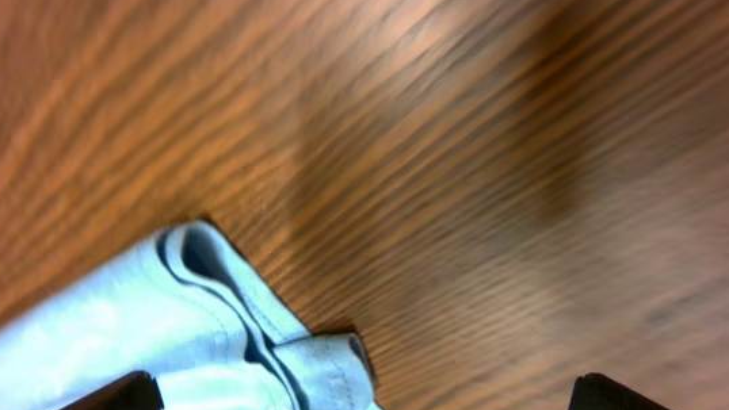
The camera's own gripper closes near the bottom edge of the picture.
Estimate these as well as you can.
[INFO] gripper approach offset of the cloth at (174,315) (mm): 70
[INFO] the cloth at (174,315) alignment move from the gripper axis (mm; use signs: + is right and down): [-75, 29]
